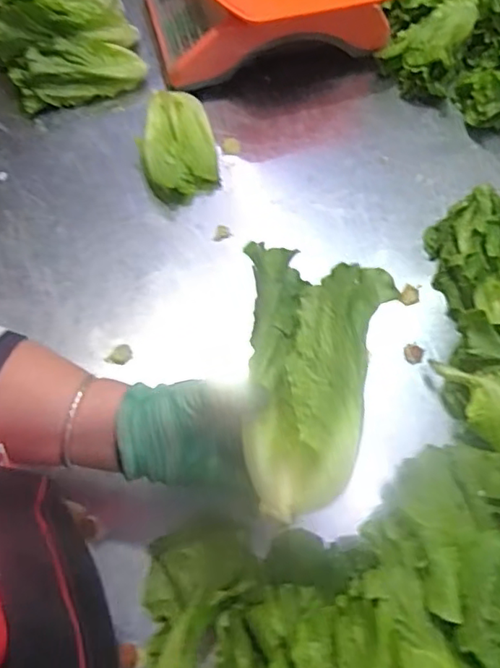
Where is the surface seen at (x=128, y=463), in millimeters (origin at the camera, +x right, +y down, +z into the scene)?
(-83, 84, 413)

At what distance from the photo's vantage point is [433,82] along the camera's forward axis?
26.99 inches

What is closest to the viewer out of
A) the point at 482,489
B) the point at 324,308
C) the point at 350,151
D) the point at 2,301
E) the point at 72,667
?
the point at 72,667

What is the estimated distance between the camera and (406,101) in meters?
0.716

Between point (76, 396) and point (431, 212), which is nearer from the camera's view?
point (76, 396)

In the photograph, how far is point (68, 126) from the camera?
708 millimetres

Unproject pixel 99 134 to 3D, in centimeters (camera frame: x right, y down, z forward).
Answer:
(-18.6, -24.9, 68.2)

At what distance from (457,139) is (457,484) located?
0.425 m

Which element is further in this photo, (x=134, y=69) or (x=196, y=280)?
(x=134, y=69)

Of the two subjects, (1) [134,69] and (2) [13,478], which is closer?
(2) [13,478]

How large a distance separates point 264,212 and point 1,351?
329 mm

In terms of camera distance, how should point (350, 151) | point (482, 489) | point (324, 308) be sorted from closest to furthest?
1. point (324, 308)
2. point (482, 489)
3. point (350, 151)

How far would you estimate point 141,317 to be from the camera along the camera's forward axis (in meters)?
0.604

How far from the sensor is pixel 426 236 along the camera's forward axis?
0.625 m

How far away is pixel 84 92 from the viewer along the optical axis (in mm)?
692

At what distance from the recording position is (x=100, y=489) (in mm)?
607

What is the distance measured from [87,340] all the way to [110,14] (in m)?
0.427

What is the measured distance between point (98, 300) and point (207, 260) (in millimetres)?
121

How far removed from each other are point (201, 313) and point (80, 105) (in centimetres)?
32.6

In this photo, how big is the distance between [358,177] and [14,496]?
0.506 metres

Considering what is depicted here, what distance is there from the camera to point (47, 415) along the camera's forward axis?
0.409 m

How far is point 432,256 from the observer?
24.26 inches

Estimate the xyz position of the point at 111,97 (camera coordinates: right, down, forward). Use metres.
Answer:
(-0.179, -0.306, 0.705)
